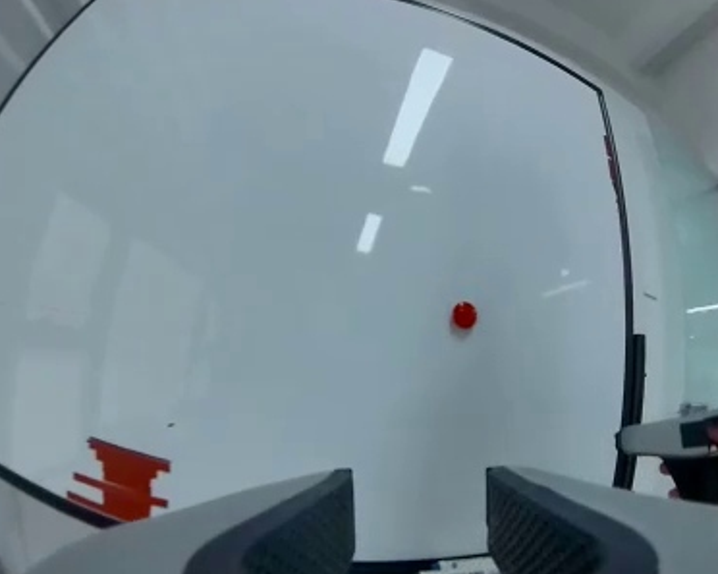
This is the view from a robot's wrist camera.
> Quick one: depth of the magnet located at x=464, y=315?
0.308 metres
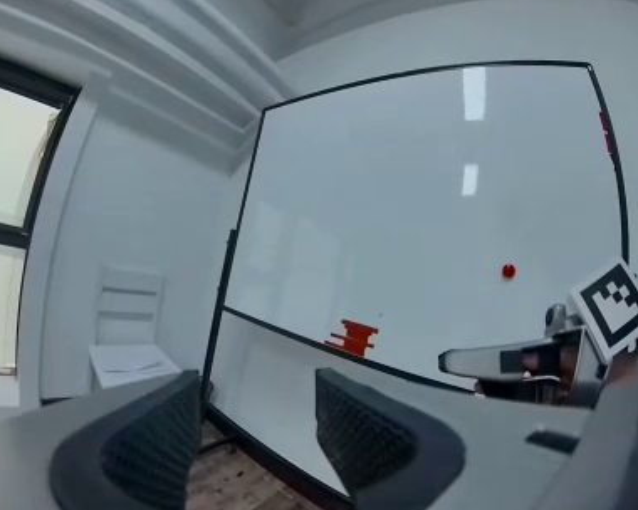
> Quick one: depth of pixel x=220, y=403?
1.309 metres
